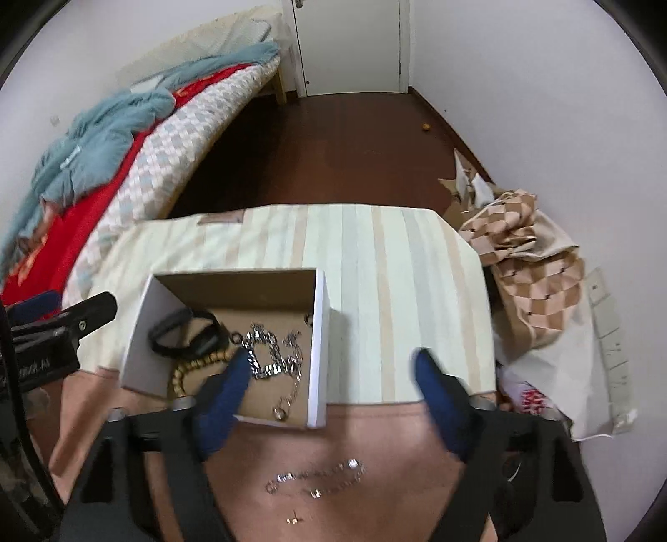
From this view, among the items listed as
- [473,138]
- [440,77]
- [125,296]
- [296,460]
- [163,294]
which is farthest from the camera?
[440,77]

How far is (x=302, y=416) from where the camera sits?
210 mm

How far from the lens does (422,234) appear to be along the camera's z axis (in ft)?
0.959

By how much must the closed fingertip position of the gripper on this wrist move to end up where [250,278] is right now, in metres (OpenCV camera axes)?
(-0.072, -0.041, 0.090)

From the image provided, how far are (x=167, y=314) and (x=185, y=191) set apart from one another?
4.012ft

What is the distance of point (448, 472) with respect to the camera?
0.168 m

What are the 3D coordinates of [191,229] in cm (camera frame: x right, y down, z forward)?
(-21.0, -8.1, 33.9)

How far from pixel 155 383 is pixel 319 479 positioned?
18.5cm

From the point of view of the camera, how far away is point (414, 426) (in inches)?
7.72

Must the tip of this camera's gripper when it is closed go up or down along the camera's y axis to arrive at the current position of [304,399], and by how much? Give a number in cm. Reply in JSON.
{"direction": "down", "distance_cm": 6.9}

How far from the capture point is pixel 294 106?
1662 mm

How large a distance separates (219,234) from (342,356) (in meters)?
0.233

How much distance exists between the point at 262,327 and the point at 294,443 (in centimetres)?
12.1

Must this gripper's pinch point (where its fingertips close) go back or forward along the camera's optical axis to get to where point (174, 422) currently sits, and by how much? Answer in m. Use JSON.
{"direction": "back", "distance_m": 0.068}

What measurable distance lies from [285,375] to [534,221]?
0.683 m

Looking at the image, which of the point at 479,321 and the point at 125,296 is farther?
the point at 125,296

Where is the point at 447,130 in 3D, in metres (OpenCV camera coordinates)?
(0.705, -0.930, 1.246)

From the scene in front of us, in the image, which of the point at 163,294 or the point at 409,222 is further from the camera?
the point at 409,222

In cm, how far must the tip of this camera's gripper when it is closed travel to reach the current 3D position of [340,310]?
13.4

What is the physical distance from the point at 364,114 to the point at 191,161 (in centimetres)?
137.2

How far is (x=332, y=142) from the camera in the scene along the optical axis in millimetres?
1269

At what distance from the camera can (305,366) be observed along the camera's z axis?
0.767 feet

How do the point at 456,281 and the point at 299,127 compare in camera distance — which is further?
the point at 299,127

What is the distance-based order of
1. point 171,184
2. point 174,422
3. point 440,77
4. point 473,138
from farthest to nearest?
point 440,77 > point 473,138 > point 171,184 > point 174,422

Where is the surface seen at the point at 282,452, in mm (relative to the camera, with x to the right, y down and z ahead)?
(-44, 152, 193)

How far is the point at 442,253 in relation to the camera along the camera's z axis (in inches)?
10.85

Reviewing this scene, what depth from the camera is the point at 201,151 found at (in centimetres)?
59.6
